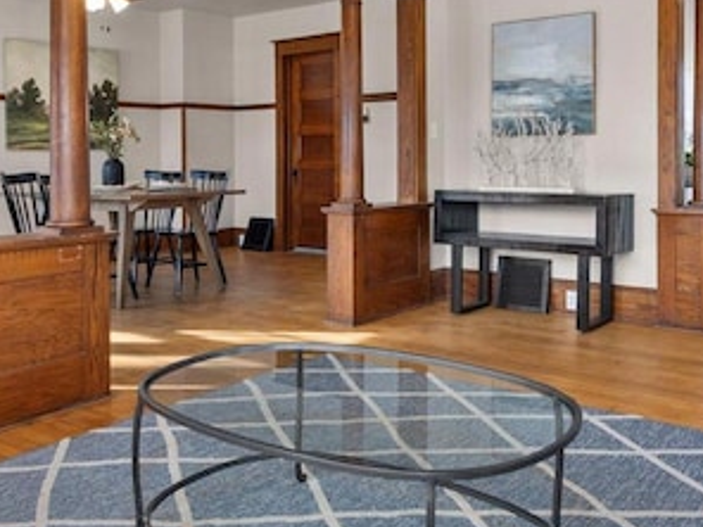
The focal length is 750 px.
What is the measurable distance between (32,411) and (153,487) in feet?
3.41

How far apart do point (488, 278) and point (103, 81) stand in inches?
193

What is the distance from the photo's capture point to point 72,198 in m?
3.51

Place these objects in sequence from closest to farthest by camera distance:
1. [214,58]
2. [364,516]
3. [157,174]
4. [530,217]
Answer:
[364,516]
[530,217]
[157,174]
[214,58]

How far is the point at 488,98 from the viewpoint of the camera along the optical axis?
520 cm

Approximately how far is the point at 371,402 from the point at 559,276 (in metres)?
2.86

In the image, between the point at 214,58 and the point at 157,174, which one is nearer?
the point at 157,174

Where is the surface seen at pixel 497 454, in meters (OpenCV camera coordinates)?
(0.35, 0.45, 1.78)

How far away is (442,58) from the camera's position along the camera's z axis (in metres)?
5.31

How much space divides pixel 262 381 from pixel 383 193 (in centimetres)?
446

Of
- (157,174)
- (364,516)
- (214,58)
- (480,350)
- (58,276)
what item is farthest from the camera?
(214,58)

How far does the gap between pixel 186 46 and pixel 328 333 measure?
4934mm

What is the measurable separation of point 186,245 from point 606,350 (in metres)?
5.35

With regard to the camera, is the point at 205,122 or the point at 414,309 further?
the point at 205,122

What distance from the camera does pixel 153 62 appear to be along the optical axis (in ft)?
27.8

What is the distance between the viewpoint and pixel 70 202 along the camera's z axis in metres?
3.50

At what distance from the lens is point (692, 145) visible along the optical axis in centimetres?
456

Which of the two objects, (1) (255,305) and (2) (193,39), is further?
(2) (193,39)

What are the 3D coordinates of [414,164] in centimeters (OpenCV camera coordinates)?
(45, -69, 523)

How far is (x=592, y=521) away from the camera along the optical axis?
2.08 m

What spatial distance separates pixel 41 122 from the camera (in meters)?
7.75

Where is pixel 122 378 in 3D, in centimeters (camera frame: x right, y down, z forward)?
(-101, 51, 383)

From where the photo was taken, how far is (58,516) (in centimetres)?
242
